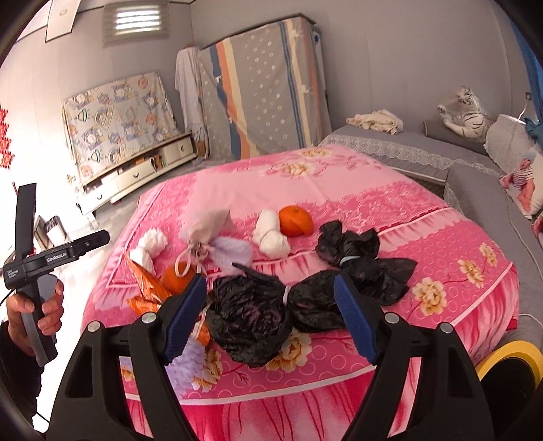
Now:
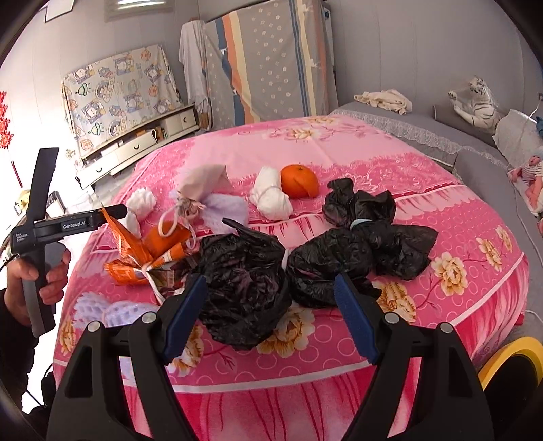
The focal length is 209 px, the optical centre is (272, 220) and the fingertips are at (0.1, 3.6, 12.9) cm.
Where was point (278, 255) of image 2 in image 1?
[279, 293]
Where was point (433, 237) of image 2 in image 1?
[411, 268]
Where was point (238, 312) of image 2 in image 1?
[250, 339]
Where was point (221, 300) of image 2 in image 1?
[236, 330]
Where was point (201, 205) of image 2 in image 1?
[210, 248]
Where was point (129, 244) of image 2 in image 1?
[152, 284]
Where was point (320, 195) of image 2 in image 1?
[315, 232]
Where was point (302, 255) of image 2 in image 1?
[299, 292]
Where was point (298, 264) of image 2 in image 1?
[296, 299]
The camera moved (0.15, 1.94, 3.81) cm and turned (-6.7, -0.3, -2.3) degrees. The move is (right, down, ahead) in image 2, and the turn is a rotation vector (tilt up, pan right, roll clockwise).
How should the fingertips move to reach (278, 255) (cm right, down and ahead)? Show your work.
Match in image 1: (279, 293)
Lens distortion: too large to triangulate
Depth ≈ 16.0 cm
Right of the camera = (x − centre x) × depth / focal length = (278 − 272) × 16.0 / 209 = 0.5 cm
Down from the camera = (y − centre y) × depth / focal length = (255 − 220) × 16.0 / 209 = 2.7 cm
Offset = (right, down, depth) − fingertips = (0.5, 2.7, 16.0) − (0.1, 3.6, 12.9) = (0.4, -0.9, 3.1) cm
Between the fingers? no
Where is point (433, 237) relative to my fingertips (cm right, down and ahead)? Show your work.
Match in image 1: (411, 268)
Lens distortion: too large to triangulate
Depth ≈ 14.8 cm
Right of the camera ≈ 14.7 cm
Down from the camera ≈ 1.6 cm
Offset = (right, down, depth) − fingertips = (14.7, 1.6, 14.8) − (0.1, 3.6, 12.9) = (14.6, -2.0, 1.9) cm
Between the fingers? no
